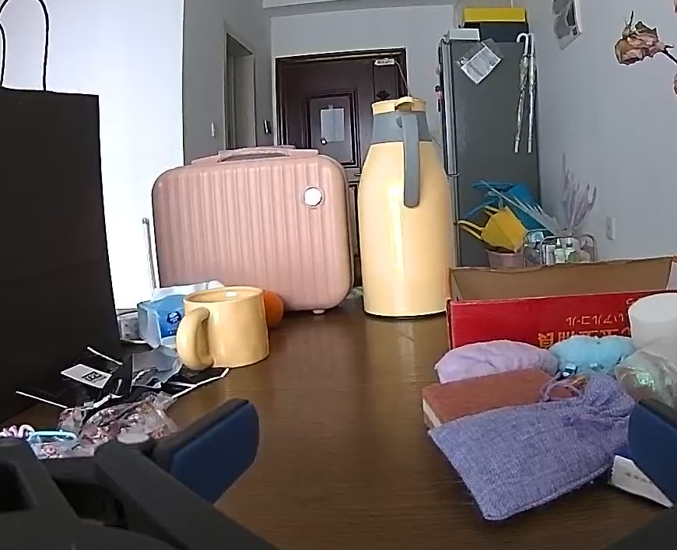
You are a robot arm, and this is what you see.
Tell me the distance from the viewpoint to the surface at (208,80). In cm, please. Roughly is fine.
343
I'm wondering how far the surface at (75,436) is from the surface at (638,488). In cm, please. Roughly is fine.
42
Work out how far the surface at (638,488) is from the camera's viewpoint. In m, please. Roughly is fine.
0.29
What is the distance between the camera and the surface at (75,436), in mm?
433
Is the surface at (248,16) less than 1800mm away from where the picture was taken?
no
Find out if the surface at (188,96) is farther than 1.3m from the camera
yes
